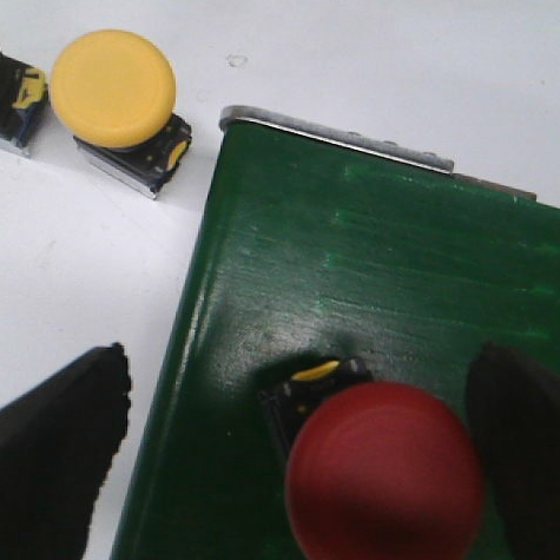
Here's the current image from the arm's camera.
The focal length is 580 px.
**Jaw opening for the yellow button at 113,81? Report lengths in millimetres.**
Roughly 38 millimetres

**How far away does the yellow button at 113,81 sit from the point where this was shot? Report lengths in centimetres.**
Roughly 18.3 centimetres

